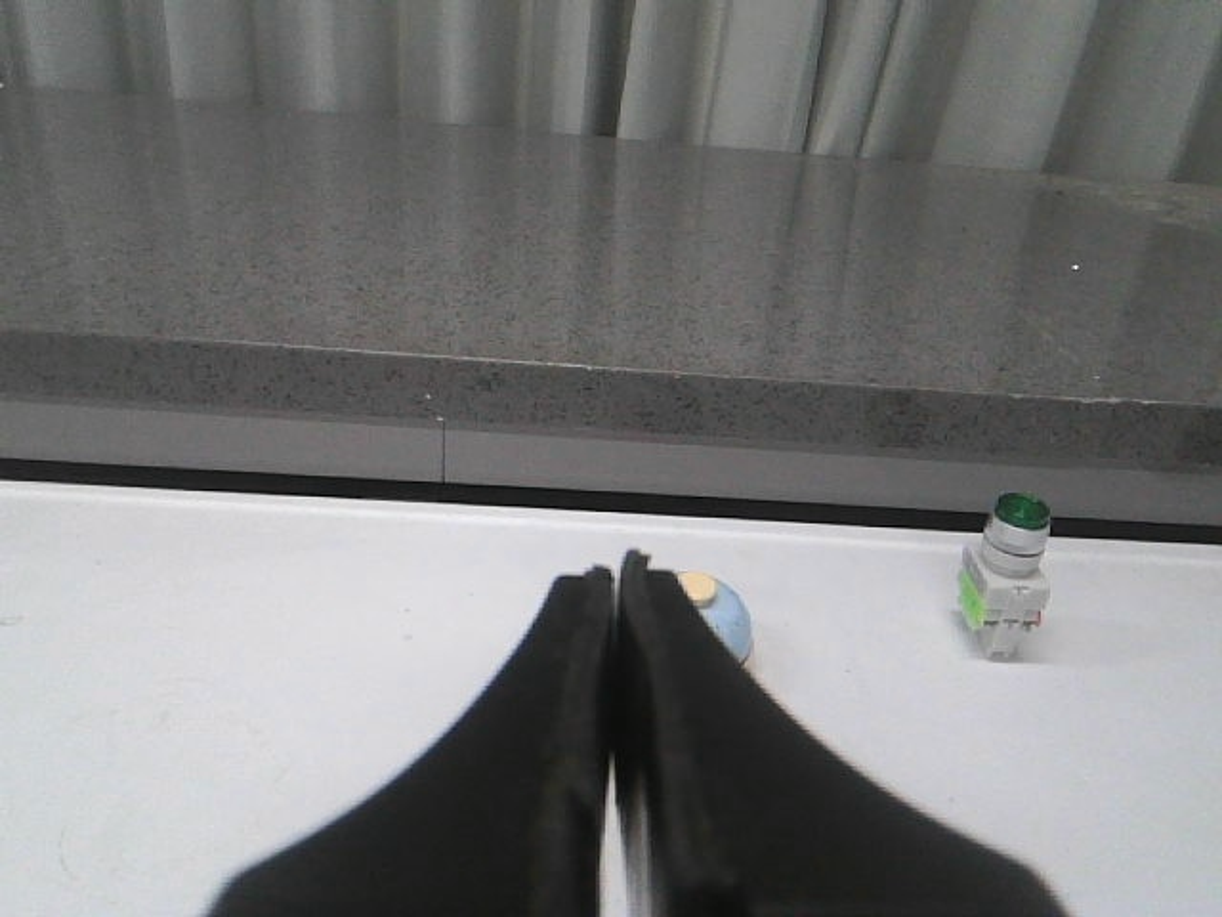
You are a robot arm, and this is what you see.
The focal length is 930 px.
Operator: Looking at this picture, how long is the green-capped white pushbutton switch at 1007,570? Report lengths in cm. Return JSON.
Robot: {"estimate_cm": 8.5}
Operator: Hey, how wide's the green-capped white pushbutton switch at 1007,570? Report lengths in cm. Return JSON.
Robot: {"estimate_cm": 4.0}
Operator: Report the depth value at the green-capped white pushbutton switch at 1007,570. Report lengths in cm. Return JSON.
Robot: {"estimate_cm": 44.9}
